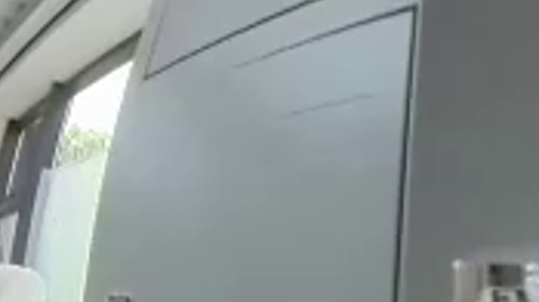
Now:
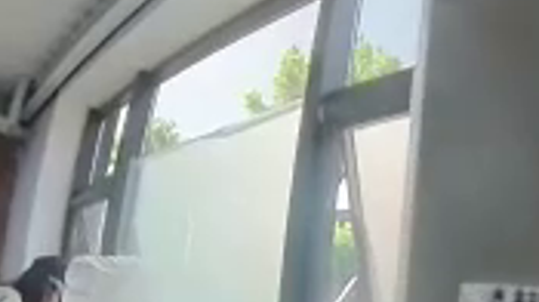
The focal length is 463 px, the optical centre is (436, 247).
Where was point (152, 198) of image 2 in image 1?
[59, 208]
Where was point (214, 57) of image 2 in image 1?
[122, 68]
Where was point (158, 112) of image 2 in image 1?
[70, 123]
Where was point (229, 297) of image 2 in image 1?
out of view
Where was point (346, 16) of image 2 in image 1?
hidden
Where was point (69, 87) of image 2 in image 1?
out of view
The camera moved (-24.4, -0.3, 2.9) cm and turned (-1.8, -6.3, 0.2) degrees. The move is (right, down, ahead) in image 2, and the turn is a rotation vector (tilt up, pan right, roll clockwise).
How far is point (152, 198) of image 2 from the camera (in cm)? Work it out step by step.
In image 1: (59, 208)
Lens distortion: too large to triangulate
Estimated depth ~ 218.2 cm
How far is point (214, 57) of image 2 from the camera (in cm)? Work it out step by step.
In image 1: (122, 68)
Lens distortion: too large to triangulate
Estimated depth ~ 211.1 cm
